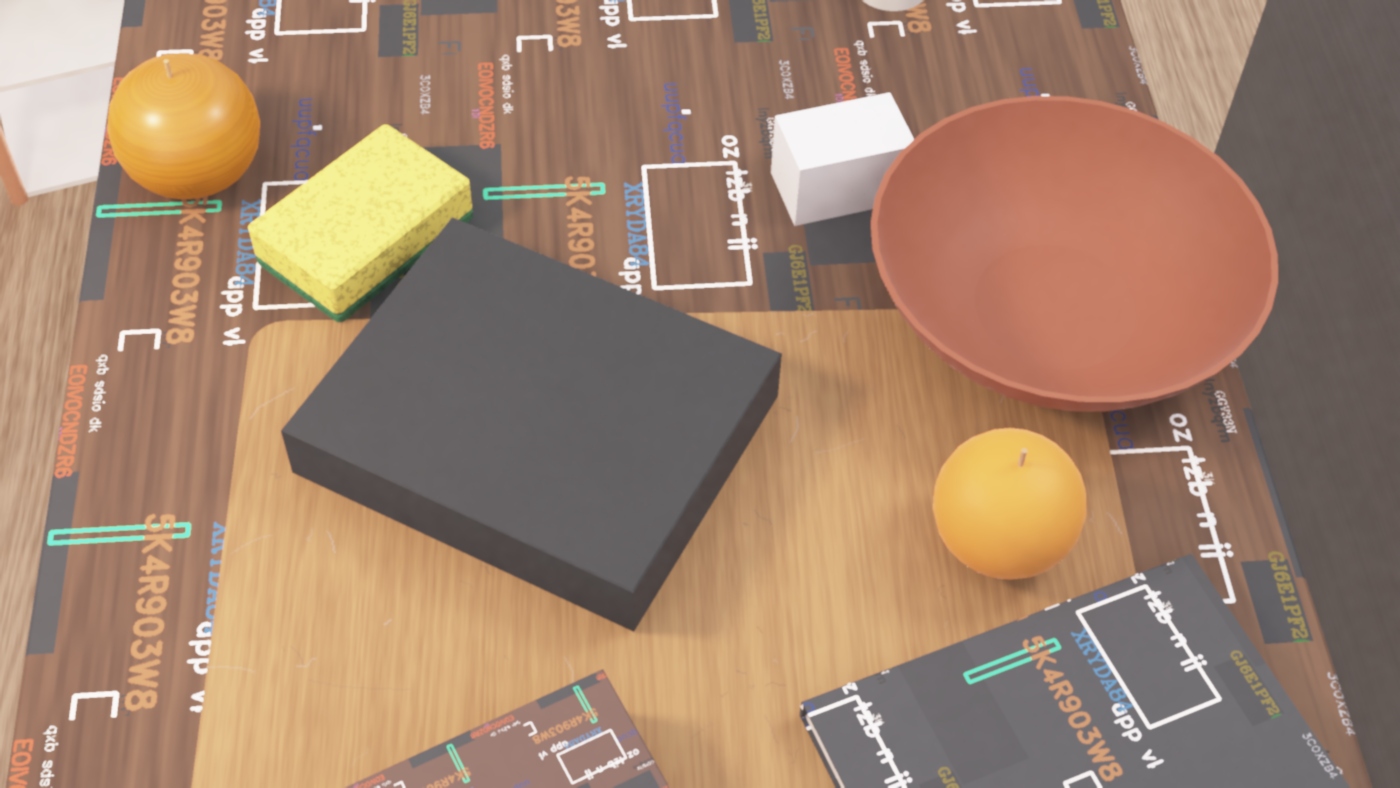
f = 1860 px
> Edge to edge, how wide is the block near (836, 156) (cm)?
Approx. 7.0 cm
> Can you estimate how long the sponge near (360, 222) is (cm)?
Approx. 9.7 cm
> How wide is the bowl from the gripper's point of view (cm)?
Approx. 18.8 cm
